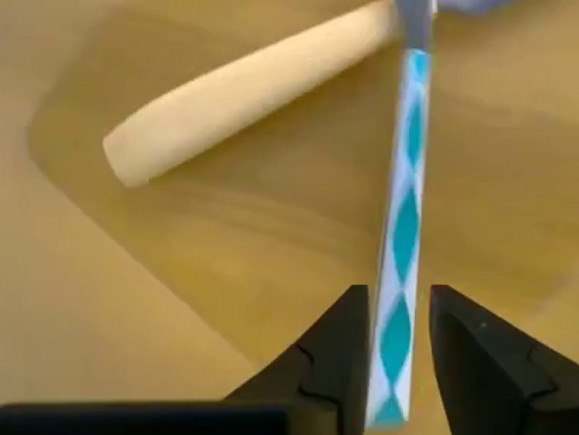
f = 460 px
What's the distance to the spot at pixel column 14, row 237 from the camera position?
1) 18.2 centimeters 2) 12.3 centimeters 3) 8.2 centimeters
1) 18.2 centimeters
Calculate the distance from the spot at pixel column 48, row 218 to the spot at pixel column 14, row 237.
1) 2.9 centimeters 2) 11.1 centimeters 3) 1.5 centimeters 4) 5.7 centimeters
3) 1.5 centimeters
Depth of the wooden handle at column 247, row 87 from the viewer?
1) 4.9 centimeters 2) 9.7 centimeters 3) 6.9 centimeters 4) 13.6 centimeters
4) 13.6 centimeters
